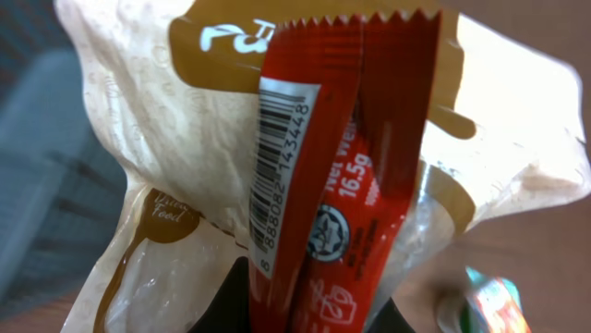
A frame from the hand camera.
| measured depth of point (x=512, y=36) | 459 mm |
| deeper of point (x=572, y=222) and point (x=548, y=18) | Point (x=572, y=222) |
| point (x=500, y=273) depth estimate | 571 mm |
